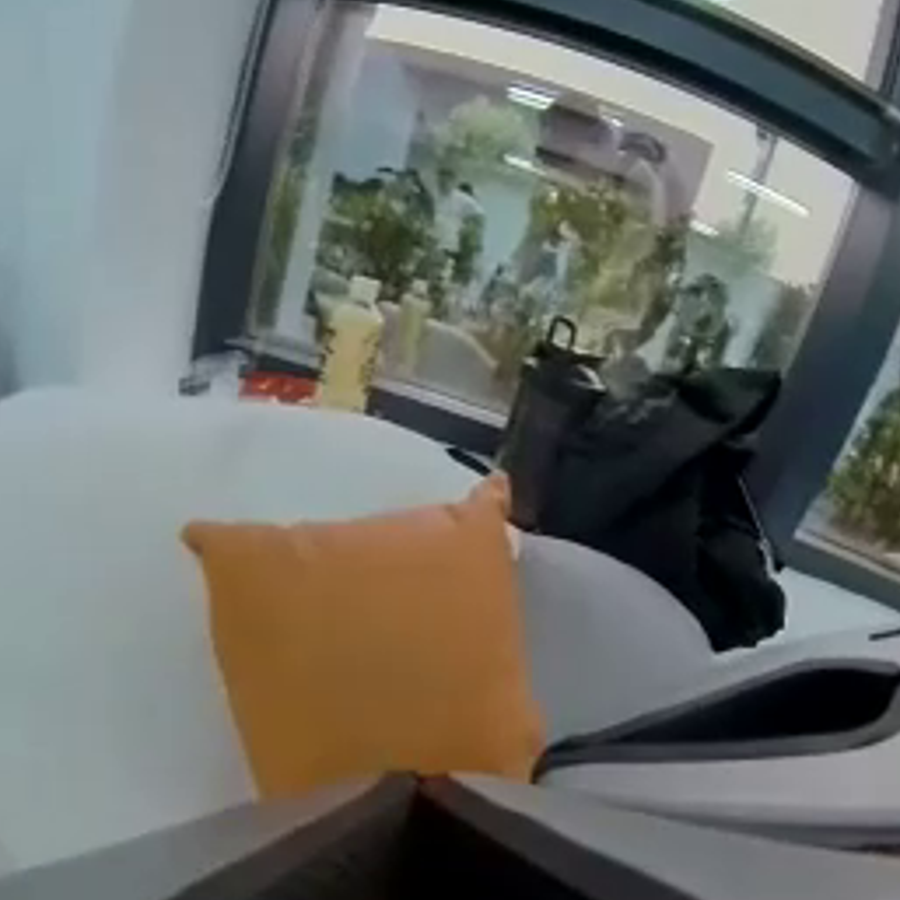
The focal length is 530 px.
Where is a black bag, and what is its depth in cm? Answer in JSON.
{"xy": [642, 478], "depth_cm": 47.0}
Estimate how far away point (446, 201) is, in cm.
73.5
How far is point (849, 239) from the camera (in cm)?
59.8
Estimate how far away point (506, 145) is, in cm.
68.1
